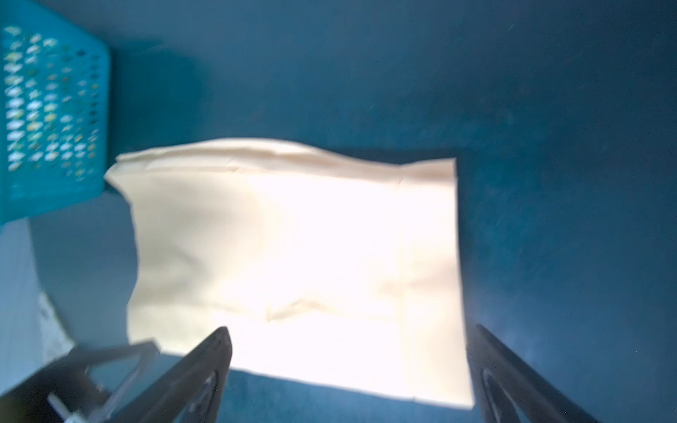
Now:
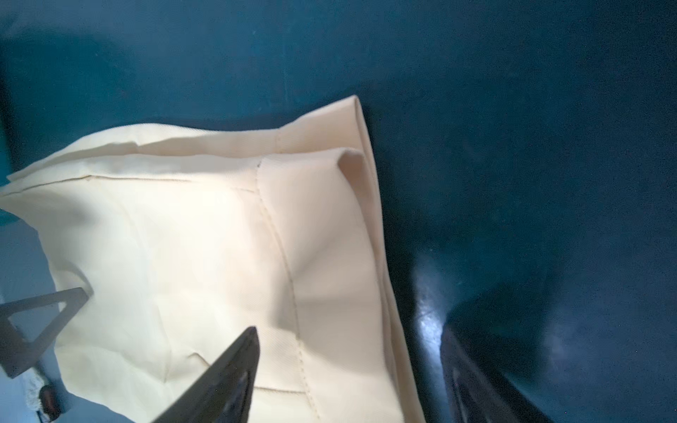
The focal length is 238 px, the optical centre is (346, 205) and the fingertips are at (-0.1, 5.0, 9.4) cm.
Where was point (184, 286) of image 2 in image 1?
[299, 256]
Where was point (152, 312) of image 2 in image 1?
[257, 272]
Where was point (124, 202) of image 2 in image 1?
[263, 194]
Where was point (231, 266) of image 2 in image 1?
[354, 247]
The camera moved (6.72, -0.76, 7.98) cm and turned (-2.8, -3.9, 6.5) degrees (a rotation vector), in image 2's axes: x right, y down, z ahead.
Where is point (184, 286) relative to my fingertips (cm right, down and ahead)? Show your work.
Same point in image 1: (299, 256)
Lens distortion: small
With the camera's turn undone = (299, 256) rotated by (2.8, 3.9, -6.5) degrees = (321, 247)
Parallax in x = 321 - 184 = 137 px
Pixels from centre = 321 - 346 = -25 px
Depth = (focal length · move right - pixels from centre · move ahead) / parallax = (238 · 6.72 - (-25) · 7.98) / 137 = (1599.36 - (-199.5)) / 137 = 1798.86 / 137 = 13.1 cm
Right of the camera ≈ -9.0 cm
Down from the camera ≈ 4.2 cm
From the fingertips = (right, down, depth) - fingertips = (-9.0, 4.2, 13.1) - (-0.1, 5.0, 9.4) = (-8.9, -0.8, 3.7) cm
Would the fingertips close on that exact spot? no
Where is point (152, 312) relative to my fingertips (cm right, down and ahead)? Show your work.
Same point in image 1: (257, 272)
Lens distortion: small
With the camera's turn undone = (257, 272) rotated by (2.8, 3.9, -6.5) degrees = (283, 267)
Parallax in x = 283 - 152 = 131 px
Pixels from centre = 283 - 346 = -63 px
Depth = (focal length · move right - pixels from centre · move ahead) / parallax = (238 · 6.72 - (-63) · 7.98) / 131 = (1599.36 - (-502.74)) / 131 = 2102.1 / 131 = 16.0 cm
Right of the camera ≈ -13.1 cm
Down from the camera ≈ 6.8 cm
From the fingertips = (right, down, depth) - fingertips = (-13.1, 6.8, 16.0) - (-0.1, 5.0, 9.4) = (-13.0, 1.8, 6.6) cm
Would the fingertips close on that exact spot? no
